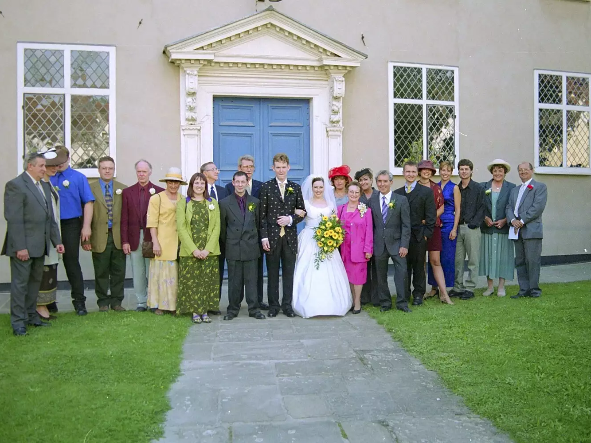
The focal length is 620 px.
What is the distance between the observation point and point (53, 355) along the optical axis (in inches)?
224

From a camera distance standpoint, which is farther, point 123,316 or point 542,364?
point 123,316

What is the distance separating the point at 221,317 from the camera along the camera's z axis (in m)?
7.69

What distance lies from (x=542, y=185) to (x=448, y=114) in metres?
3.12

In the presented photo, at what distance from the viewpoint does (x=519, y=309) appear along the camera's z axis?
775cm

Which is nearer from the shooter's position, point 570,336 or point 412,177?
point 570,336

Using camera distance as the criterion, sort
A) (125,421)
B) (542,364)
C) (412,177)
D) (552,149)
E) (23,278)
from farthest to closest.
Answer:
(552,149), (412,177), (23,278), (542,364), (125,421)

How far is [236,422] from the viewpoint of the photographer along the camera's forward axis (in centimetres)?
429

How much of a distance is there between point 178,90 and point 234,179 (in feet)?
10.2

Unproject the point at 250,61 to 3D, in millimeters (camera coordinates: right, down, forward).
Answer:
(-723, -2584, 10024)

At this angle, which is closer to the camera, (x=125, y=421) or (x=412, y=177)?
(x=125, y=421)

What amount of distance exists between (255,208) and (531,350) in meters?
3.62

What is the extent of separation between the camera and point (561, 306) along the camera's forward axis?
7780 millimetres

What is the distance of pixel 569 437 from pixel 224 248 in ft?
16.1

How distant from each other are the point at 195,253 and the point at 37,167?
201cm

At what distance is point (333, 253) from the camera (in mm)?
8026

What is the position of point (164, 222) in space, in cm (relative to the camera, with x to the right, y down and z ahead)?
(-163, 1, 773)

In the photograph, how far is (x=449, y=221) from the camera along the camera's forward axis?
8.71m

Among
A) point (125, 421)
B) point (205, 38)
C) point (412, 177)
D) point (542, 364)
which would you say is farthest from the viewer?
point (205, 38)

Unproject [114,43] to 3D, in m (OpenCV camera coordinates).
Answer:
(-2.86, -2.81, 9.82)

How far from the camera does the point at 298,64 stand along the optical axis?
10.3 meters

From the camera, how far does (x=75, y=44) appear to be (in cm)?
970

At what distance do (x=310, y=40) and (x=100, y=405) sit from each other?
7.29 m
